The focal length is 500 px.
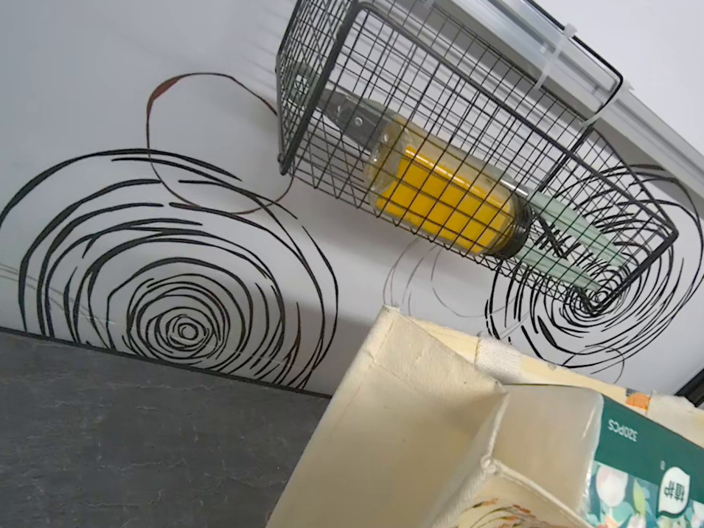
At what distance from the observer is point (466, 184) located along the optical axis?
0.290 meters

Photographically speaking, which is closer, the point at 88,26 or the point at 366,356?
the point at 366,356

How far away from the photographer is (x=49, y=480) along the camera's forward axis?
400 mm

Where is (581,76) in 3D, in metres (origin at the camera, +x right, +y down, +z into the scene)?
(0.196, -0.148, 0.415)

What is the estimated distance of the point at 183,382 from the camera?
0.523 meters

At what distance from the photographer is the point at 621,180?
1.721 ft

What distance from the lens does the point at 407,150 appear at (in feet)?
0.915

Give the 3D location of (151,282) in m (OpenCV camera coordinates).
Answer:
(-0.190, 0.021, 0.526)

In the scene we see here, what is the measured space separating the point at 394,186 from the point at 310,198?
0.228 meters

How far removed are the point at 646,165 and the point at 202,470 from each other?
0.535 m

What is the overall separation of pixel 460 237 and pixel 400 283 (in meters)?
0.263

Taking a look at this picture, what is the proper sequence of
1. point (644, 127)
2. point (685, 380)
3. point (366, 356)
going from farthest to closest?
point (685, 380), point (644, 127), point (366, 356)

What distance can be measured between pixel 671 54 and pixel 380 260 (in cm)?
33.8

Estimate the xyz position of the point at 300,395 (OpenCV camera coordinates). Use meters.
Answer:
(-0.056, 0.144, 0.575)

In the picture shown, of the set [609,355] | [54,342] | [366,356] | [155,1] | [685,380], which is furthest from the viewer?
[685,380]

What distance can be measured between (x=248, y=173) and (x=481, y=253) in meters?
0.249

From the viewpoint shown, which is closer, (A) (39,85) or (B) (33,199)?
(A) (39,85)

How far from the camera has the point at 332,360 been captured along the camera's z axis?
2.005 ft

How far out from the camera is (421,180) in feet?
0.935

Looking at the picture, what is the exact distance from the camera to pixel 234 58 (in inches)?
17.11

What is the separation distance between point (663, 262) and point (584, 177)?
200 mm

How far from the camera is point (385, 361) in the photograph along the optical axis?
0.236 m
